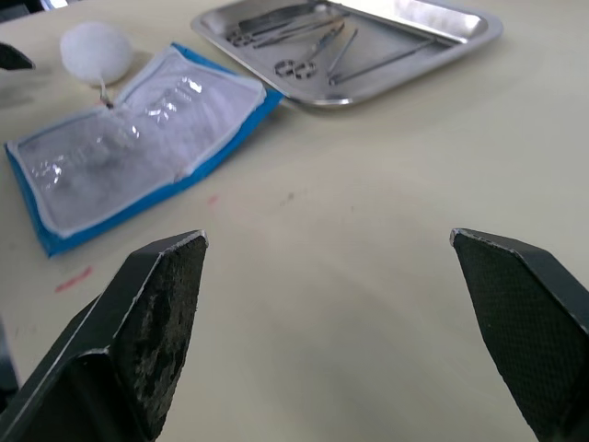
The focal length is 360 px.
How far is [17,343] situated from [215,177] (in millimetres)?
141

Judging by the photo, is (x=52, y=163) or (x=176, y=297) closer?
(x=176, y=297)

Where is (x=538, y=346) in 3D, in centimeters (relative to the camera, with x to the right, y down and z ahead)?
(4.5, 2.4, 6.6)

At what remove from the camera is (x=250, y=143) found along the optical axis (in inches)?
10.51

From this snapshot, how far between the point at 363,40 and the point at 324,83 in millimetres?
101

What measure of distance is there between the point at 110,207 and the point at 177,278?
17.4 centimetres

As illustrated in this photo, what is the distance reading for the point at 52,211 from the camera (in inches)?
8.91

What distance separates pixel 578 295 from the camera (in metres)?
0.062

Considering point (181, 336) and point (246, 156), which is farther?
point (246, 156)

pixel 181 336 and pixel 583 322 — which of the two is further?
pixel 181 336

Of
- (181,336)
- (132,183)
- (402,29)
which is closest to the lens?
(181,336)

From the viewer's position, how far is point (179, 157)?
9.92 inches

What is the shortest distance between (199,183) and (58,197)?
0.305 feet

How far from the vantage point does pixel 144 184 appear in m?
0.237

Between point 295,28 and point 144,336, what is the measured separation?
1.422 ft

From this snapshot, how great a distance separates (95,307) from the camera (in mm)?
60

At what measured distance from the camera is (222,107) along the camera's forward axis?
0.917 feet

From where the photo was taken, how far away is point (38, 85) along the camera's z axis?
39.5cm

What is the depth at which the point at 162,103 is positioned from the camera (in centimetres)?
30.3

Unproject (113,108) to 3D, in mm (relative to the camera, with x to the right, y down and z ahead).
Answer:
(-159, -96, 316)

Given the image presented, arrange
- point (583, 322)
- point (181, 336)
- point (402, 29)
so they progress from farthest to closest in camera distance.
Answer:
point (402, 29) → point (181, 336) → point (583, 322)

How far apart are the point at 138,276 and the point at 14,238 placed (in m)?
0.214

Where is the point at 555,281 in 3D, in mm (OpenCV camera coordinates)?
(48, 12, 65)
